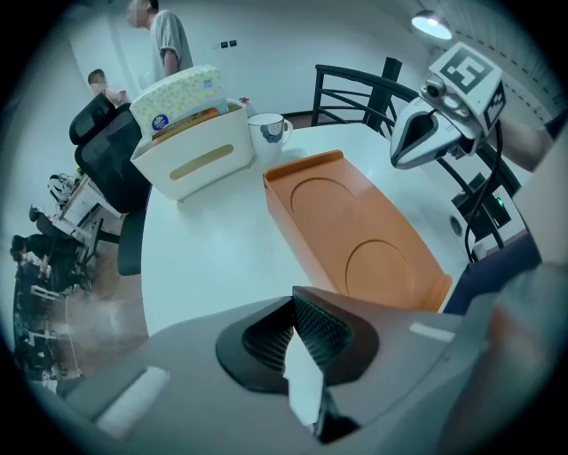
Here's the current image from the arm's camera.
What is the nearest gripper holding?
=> It doesn't appear to be holding anything.
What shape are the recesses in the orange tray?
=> Round, like circles
What depth does the camera see point (178,128) at?
=> 0.135 metres.
Give me the range from the camera to point (209,293).
=> 0.152 metres.
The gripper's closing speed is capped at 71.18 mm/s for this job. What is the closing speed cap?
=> 71.18 mm/s
depth of point (224,220) relative to point (405,163), how much more
=> 0.066 metres.
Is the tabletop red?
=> No, the tabletop is white.
How far off is the box at (355,235) from whoever took this picture?
=> 0.125 metres.
